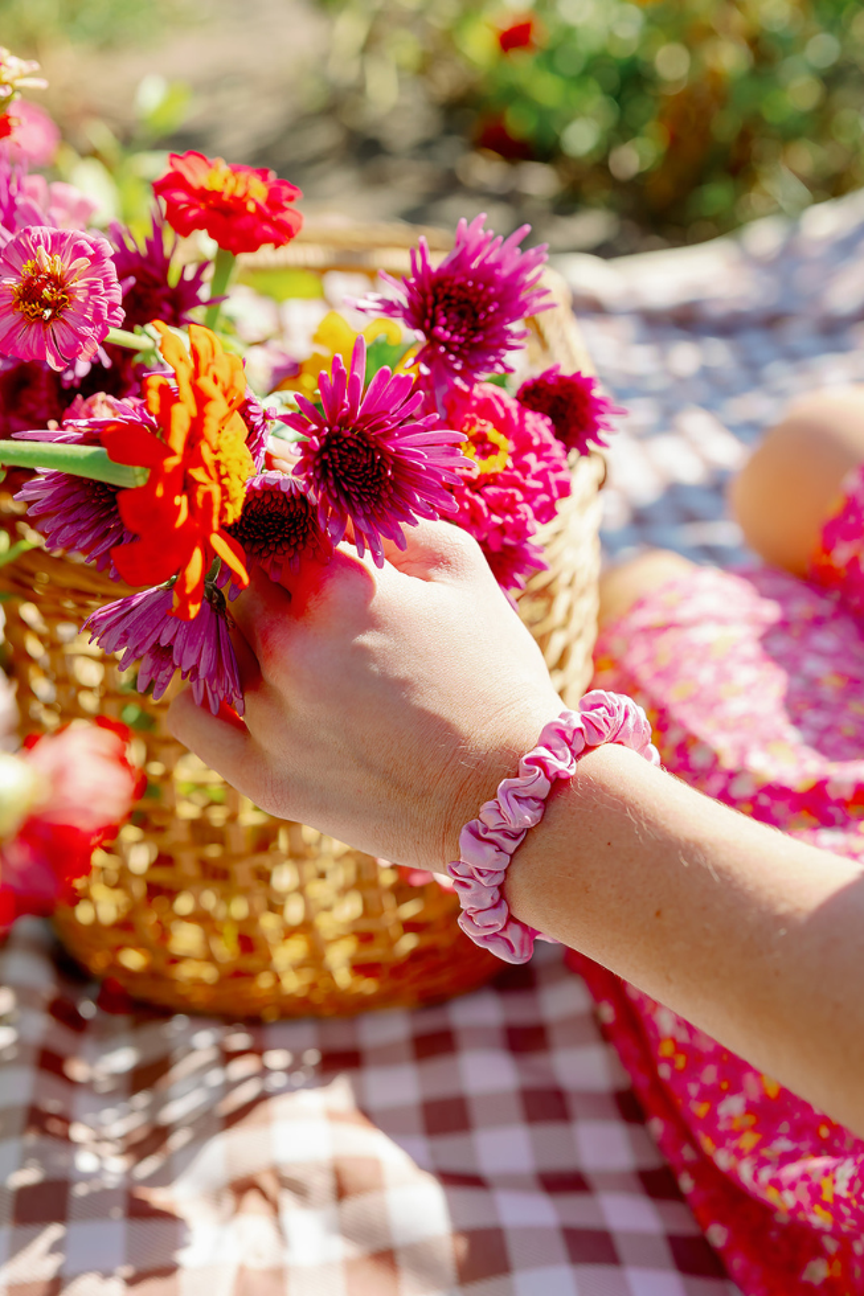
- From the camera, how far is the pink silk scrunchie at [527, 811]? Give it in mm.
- 395 mm.
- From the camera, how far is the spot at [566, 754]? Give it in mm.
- 396 mm.
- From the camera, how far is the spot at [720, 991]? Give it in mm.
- 376 mm.
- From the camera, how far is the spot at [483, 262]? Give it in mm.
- 447 mm.
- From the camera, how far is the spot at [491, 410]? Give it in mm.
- 454 mm.
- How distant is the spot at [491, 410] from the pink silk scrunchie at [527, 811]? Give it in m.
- 0.124 m.
